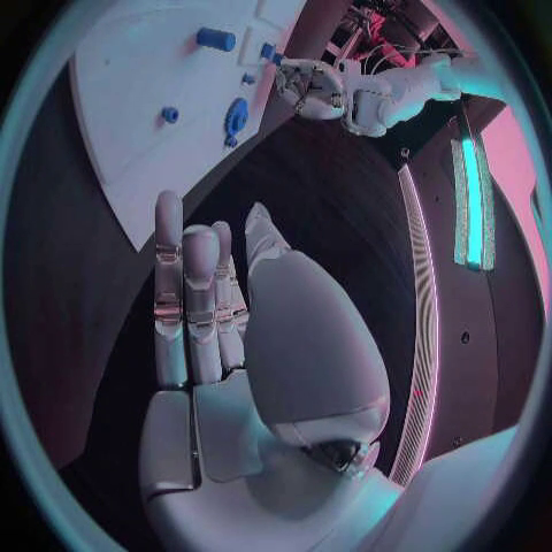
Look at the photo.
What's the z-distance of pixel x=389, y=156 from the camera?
Depth: 2.18 m.
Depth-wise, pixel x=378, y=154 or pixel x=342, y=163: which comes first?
The nearer one is pixel x=342, y=163.
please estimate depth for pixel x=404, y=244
It's roughly 1.31 m from the lens.
